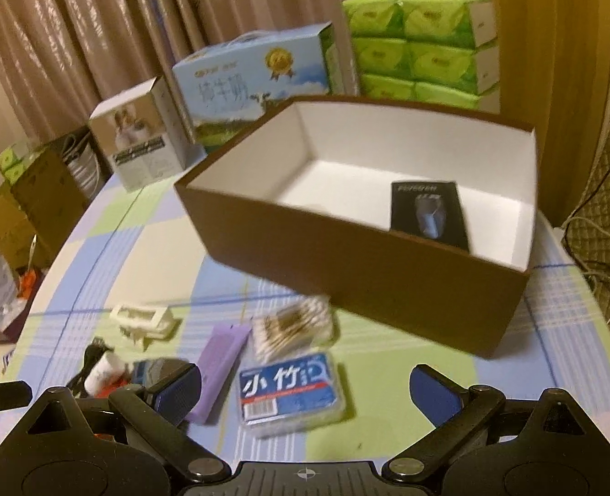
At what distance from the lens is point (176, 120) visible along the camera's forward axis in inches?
24.39

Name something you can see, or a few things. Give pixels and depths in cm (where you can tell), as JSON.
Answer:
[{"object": "black packet", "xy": [428, 211], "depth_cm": 34.1}, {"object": "blue-labelled clear case", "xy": [290, 392]}, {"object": "brown box", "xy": [352, 262], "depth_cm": 27.1}]

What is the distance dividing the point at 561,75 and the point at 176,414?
0.901 metres

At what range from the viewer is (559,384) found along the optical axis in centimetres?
22.1

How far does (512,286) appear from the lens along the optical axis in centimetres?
19.1

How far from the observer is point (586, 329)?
9.77 inches

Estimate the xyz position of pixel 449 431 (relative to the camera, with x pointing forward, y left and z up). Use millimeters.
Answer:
(65, -33, -41)

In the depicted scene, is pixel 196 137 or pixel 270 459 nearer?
pixel 270 459

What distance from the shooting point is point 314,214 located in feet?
0.837

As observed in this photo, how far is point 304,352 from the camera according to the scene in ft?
1.010

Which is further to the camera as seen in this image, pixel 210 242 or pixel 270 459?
pixel 210 242

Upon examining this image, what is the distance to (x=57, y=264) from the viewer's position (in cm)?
51.7

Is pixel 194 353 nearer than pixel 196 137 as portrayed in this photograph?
Yes

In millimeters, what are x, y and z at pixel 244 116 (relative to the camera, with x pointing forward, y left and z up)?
(582, 108, 239)

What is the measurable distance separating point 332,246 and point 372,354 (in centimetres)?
10.6

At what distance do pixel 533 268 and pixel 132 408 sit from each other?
383mm

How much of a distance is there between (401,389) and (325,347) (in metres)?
0.082

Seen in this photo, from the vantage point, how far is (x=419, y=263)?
228mm
